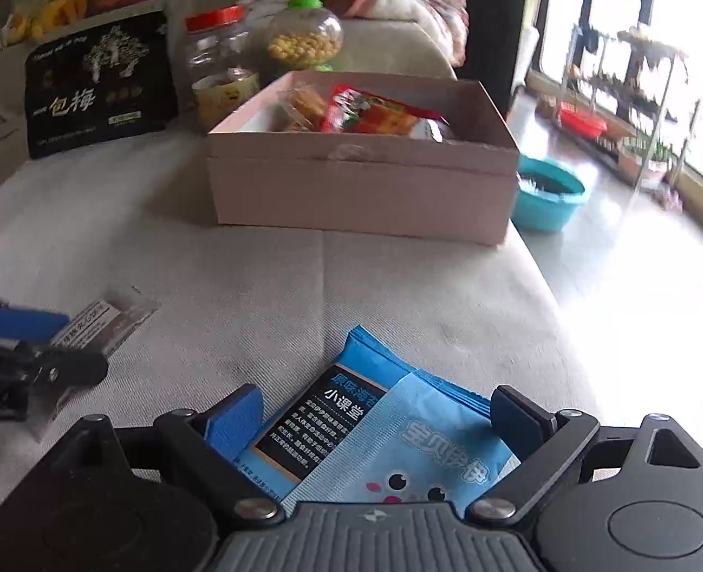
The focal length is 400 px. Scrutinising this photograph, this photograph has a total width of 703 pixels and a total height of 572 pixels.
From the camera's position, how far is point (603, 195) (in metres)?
1.582

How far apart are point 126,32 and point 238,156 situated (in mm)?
366

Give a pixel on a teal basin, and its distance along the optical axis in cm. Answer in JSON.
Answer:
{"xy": [549, 194], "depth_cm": 116.6}

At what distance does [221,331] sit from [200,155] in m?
0.251

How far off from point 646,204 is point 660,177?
11.10 inches

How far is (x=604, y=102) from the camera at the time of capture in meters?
2.178

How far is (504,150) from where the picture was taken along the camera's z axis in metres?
0.215

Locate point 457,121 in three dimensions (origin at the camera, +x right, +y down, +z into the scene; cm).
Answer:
(10.7, -16.8, 38.0)

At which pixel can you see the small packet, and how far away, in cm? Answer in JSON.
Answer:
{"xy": [99, 319], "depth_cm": 21.2}

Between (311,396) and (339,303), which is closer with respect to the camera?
(311,396)

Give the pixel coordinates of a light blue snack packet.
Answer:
(424, 448)

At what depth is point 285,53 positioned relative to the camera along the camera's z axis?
1.253 ft

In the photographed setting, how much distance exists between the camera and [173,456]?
0.072 m

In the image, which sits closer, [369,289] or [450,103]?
[369,289]

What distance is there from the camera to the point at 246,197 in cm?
26.1

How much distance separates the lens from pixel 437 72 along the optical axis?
0.443 metres

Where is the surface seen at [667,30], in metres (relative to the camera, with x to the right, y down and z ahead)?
(1.846, -1.548, 1.480)

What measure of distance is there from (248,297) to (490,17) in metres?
1.041

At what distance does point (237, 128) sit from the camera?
27.9cm

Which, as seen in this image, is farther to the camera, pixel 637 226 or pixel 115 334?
pixel 637 226
